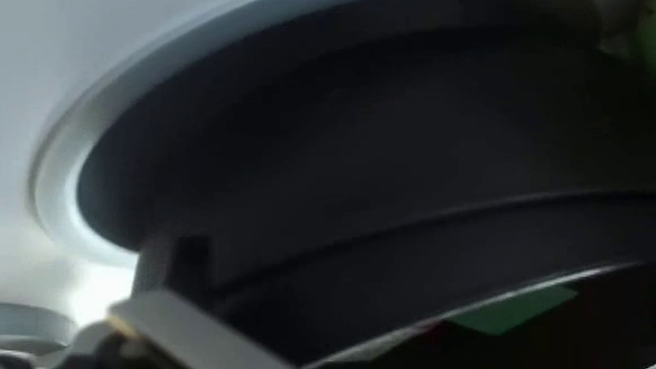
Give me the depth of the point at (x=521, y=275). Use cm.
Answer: 13.5 cm.
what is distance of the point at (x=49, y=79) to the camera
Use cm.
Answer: 16.1 cm.
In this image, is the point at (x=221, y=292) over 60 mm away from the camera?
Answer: Yes.
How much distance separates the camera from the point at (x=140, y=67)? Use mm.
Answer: 166 mm.
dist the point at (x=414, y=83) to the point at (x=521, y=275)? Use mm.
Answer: 45 mm.
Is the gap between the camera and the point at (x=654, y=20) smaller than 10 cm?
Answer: No.
